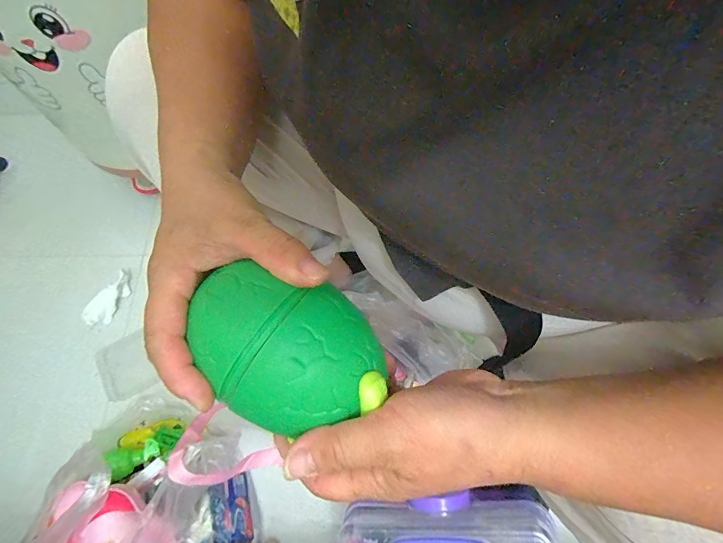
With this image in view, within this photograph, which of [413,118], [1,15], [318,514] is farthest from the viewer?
[318,514]

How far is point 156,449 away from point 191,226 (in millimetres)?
542

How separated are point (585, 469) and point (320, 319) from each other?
0.453 ft

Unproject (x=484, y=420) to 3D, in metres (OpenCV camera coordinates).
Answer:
(0.056, 0.068, 0.166)

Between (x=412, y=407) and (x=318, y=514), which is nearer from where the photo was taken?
(x=412, y=407)

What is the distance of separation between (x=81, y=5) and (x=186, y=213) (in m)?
0.39

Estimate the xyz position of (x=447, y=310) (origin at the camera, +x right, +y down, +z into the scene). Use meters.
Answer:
(0.071, 0.033, 0.301)

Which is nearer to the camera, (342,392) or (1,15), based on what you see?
(342,392)

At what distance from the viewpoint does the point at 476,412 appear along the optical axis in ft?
0.55

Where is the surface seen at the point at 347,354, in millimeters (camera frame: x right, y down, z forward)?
(-7, 42, 184)

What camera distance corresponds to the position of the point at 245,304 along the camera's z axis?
18.1 cm

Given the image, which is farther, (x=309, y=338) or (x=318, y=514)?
(x=318, y=514)

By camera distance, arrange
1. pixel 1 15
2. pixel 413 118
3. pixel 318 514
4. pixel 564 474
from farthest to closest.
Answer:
pixel 318 514 → pixel 1 15 → pixel 413 118 → pixel 564 474

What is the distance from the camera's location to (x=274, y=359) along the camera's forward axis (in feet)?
0.57

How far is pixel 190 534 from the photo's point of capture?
0.49 metres

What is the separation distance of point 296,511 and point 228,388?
51.2 cm

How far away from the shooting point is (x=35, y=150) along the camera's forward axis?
841 millimetres

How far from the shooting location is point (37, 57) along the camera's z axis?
41.9 cm

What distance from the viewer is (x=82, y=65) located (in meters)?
0.44

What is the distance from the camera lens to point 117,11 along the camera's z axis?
0.44 metres

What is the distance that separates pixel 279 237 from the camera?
0.19 meters

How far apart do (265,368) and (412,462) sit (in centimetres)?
8.0

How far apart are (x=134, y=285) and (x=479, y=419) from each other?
720 mm
